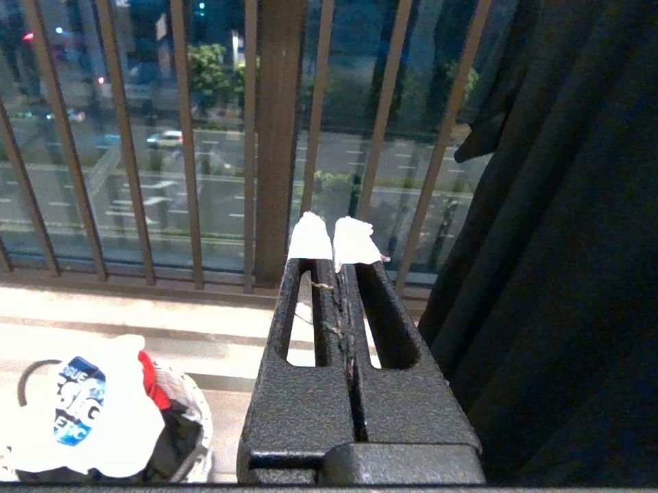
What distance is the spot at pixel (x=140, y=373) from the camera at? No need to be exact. 76 cm.
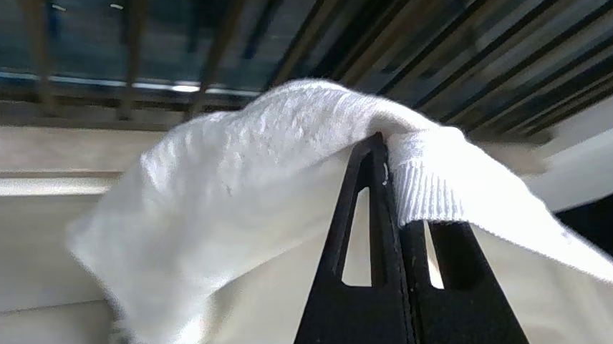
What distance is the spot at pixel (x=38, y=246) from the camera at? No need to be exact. 121 cm.
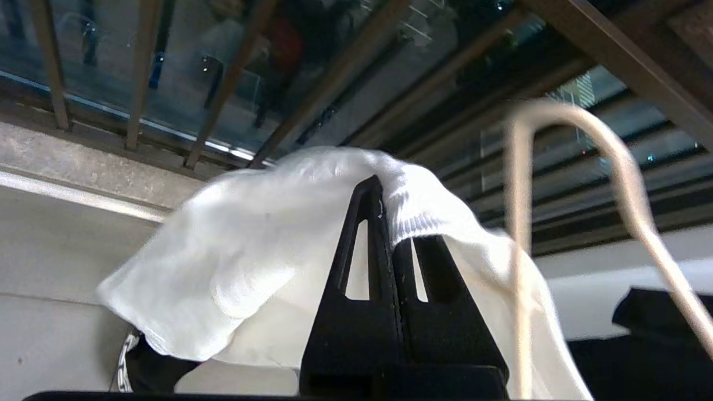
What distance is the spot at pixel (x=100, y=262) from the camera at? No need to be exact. 113 cm.
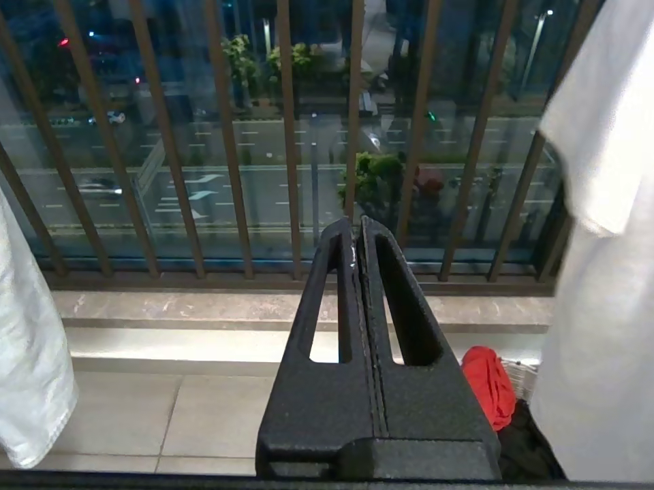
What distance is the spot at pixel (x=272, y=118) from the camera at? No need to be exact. 91 cm.
